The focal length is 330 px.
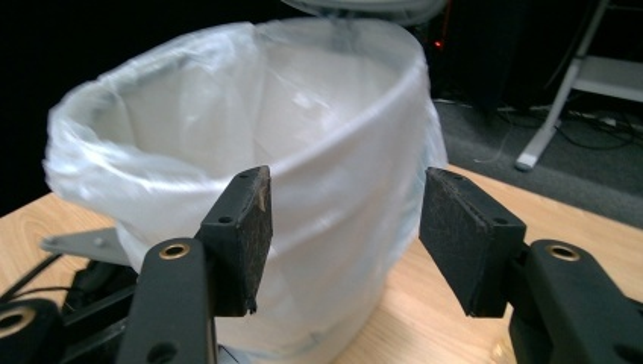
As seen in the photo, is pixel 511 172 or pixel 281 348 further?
pixel 511 172

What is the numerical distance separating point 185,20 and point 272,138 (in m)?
0.874

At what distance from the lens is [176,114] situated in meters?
0.264

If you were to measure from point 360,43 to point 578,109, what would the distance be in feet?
6.491

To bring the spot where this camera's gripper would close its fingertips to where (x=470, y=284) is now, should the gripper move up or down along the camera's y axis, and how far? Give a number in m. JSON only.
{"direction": "down", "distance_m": 0.017}

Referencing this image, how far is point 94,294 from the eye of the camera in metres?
0.248

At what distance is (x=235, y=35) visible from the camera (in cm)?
27.6

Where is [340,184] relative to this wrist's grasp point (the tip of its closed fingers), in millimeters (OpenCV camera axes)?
(0, -8, 40)

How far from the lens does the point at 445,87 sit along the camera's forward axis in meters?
1.971

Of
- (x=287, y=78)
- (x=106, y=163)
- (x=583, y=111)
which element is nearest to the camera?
(x=106, y=163)

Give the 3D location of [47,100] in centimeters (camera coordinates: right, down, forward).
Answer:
(-69.8, -21.1, 83.6)

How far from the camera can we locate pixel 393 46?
9.09 inches

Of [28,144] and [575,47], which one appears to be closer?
[28,144]

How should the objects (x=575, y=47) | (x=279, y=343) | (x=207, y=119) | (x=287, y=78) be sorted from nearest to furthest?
(x=279, y=343) → (x=207, y=119) → (x=287, y=78) → (x=575, y=47)

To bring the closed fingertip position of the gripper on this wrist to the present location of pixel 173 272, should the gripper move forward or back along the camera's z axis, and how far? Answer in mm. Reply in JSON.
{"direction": "back", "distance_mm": 49}

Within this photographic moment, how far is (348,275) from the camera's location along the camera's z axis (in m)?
0.188

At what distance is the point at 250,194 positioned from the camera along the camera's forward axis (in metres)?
0.086

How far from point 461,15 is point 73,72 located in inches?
64.15

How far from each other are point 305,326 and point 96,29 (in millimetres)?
992

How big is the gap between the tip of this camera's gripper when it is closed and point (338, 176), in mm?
40

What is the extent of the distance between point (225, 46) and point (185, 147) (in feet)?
0.297

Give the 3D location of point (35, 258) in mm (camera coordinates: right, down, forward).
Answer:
(-370, 98, 425)

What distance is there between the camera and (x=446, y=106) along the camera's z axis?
1.896m

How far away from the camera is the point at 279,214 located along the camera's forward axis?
0.139 metres

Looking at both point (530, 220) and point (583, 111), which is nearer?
point (530, 220)

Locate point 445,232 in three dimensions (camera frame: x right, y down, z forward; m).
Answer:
(0.036, 0.014, 0.094)

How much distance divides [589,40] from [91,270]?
1.746 meters
